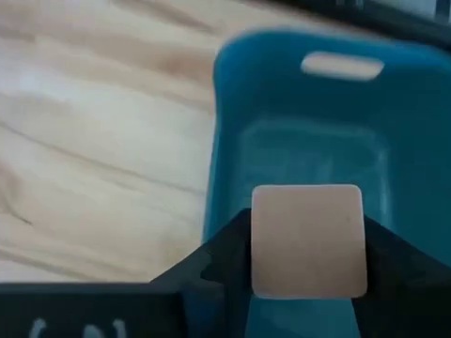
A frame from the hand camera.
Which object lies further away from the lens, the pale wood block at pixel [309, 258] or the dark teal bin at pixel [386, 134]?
dark teal bin
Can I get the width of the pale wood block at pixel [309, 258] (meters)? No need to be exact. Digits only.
0.03
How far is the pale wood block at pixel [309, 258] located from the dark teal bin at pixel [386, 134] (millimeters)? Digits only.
160
